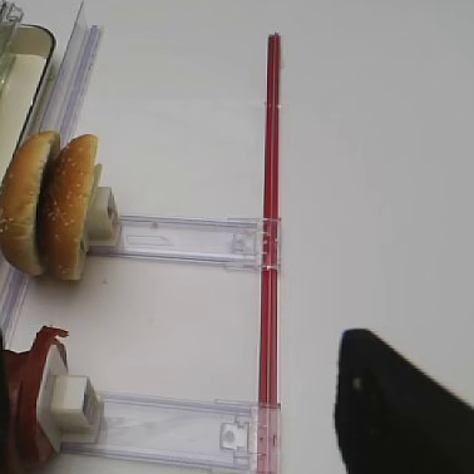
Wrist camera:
TCP aim correction toward the red strip at pixel column 267, row 375	5.6 cm right, 14.8 cm down
gripper approach distance the red strip at pixel column 267, row 375	19.5 cm
